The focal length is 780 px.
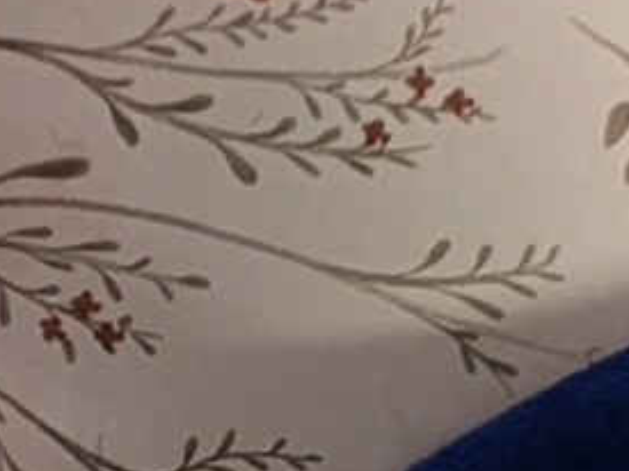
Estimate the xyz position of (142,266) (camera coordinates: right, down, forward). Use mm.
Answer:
(-25, 4, 113)

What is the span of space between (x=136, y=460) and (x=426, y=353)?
0.048 m

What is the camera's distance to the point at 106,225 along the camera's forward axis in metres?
0.113

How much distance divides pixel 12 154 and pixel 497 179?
7.3 cm

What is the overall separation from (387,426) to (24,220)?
0.063 metres

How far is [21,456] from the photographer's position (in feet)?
0.372

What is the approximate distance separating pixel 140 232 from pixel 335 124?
0.106ft

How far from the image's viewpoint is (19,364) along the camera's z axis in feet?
0.370

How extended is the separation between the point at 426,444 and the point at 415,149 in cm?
4.5

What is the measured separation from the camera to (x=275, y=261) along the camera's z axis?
0.114 meters

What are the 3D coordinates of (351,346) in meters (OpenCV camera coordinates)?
(0.005, 0.017, 0.116)

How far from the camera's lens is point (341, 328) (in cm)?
11.5

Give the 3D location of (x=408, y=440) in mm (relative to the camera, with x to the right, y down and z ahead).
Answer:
(14, 32, 117)

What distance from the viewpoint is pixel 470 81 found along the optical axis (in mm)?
115

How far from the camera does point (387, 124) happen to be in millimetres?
114

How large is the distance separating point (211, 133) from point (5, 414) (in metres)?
0.053

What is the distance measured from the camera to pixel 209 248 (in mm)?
114

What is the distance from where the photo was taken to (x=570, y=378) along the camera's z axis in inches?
4.60
